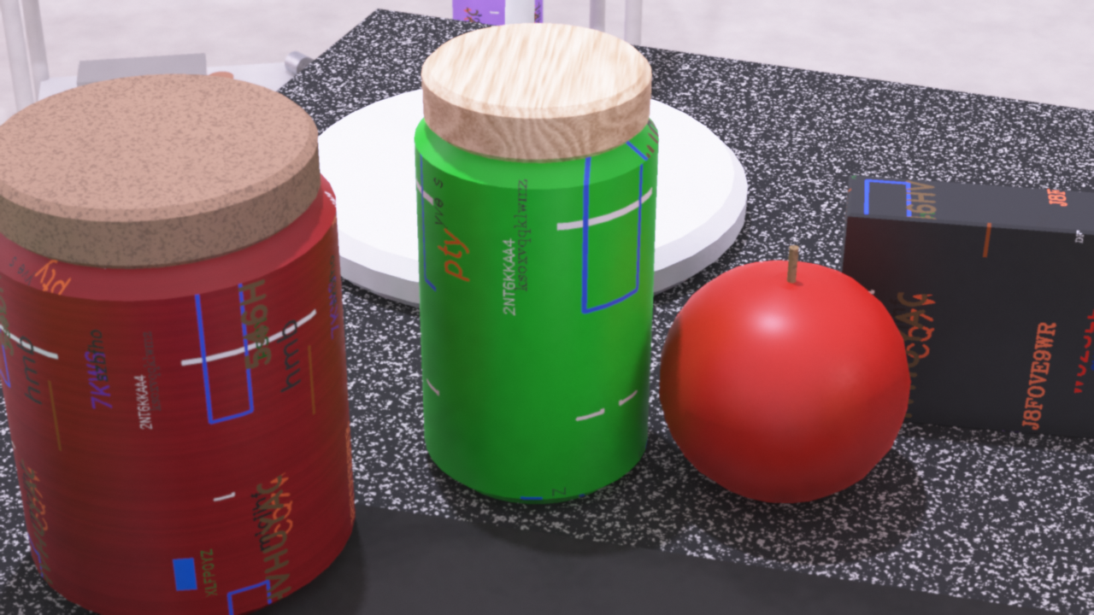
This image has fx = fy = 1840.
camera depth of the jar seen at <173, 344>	0.413 m
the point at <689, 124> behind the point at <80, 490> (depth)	0.248 m
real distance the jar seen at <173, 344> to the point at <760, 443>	0.156 m
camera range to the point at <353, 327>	0.592 m
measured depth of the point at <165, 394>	0.419 m
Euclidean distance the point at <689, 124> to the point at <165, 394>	0.313 m
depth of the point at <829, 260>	0.632 m
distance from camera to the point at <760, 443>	0.478 m
